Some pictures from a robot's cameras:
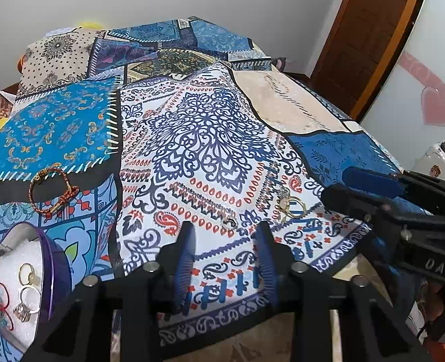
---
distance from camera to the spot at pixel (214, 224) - 13.4 centimeters.
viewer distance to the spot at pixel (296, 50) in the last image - 169.6 centimeters.
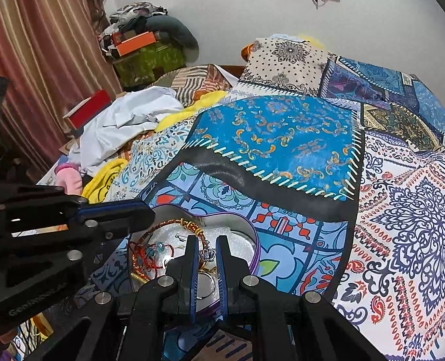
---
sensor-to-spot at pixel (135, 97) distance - 76.1 centimeters.
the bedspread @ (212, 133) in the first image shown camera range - 17.2 centimeters.
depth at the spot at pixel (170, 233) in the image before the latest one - 12.3 centimeters.
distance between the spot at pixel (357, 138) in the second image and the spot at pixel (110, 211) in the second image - 28.1 centimeters.
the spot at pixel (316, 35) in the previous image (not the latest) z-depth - 159.1 centimeters.
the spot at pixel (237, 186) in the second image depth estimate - 20.2 centimeters.
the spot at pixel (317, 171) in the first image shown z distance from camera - 18.3 centimeters.
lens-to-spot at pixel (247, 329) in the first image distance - 8.3 centimeters.
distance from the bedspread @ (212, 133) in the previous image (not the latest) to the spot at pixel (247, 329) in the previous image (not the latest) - 14.5 centimeters.
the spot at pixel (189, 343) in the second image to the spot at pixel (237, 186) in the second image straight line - 14.9 centimeters.
